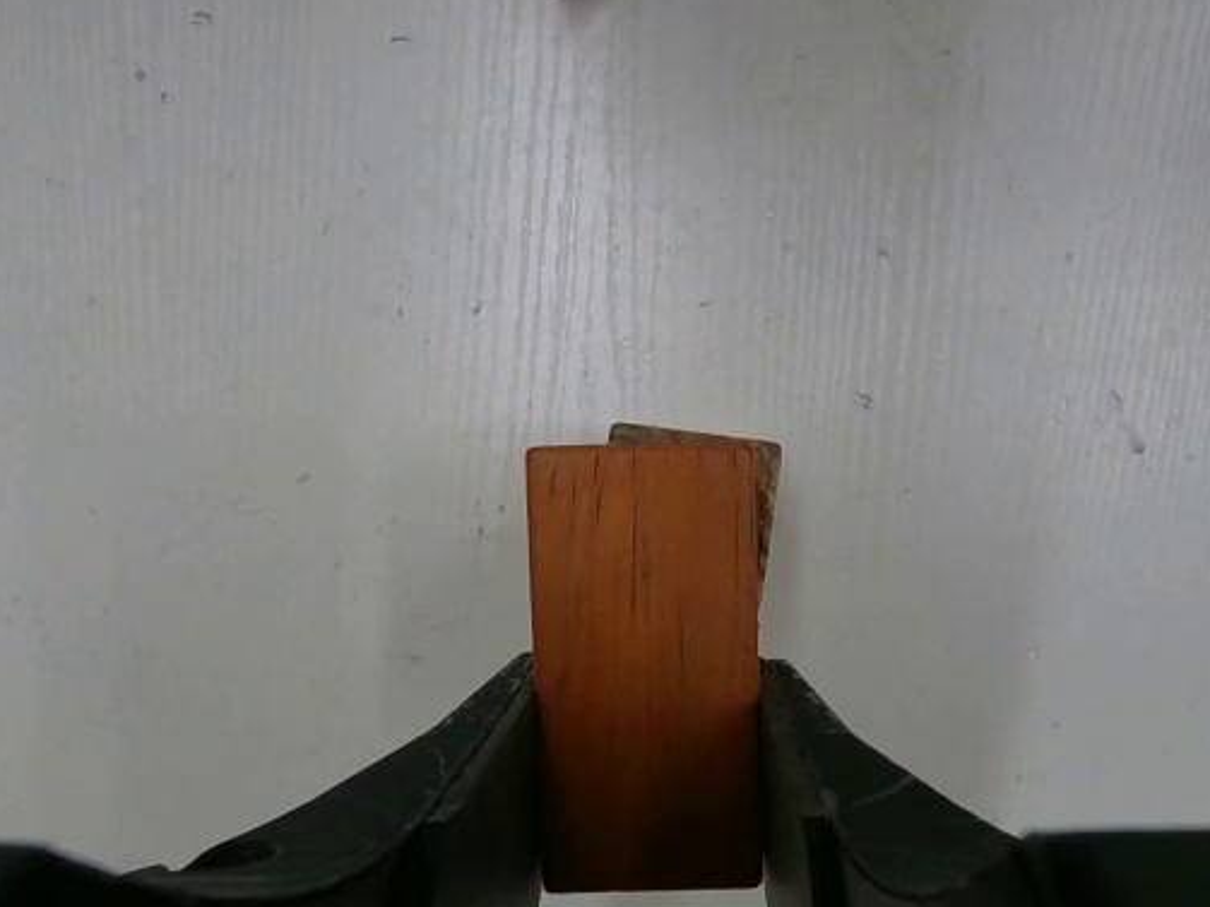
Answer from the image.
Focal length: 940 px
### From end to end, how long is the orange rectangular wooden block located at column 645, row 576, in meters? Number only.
0.059

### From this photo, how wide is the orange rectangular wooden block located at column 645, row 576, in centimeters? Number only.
3.0

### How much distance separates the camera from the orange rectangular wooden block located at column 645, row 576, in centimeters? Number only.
12.3

